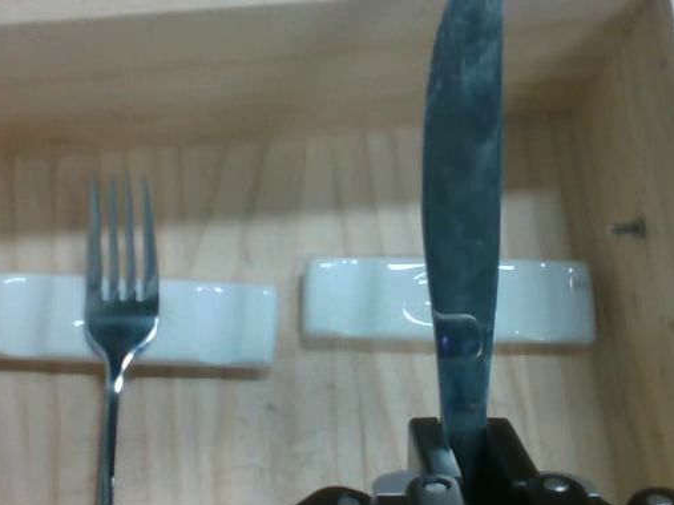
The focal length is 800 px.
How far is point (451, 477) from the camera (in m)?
0.143
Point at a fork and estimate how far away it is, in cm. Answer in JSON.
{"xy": [121, 311], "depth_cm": 31.7}
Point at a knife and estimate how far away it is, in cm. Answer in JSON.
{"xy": [461, 156], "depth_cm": 16.2}
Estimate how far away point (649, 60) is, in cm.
28.3
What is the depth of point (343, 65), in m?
0.306
